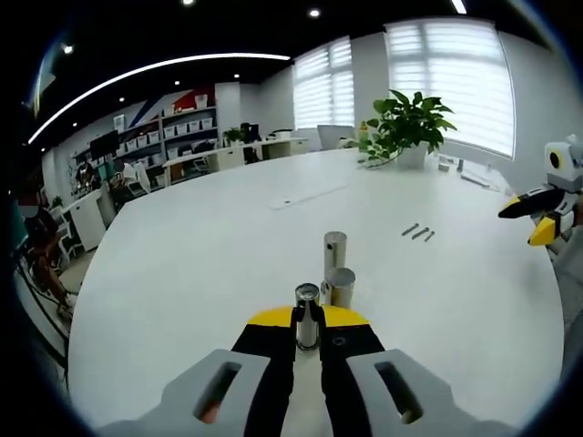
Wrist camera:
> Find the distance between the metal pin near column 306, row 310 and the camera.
Measured from the camera, the metal pin near column 306, row 310 is 0.11 metres away.
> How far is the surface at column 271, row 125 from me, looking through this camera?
The camera is separated from the surface at column 271, row 125 by 5.00 metres.
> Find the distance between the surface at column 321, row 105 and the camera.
The estimated depth of the surface at column 321, row 105 from the camera is 3.39 metres.
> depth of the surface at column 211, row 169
The depth of the surface at column 211, row 169 is 3.07 metres.
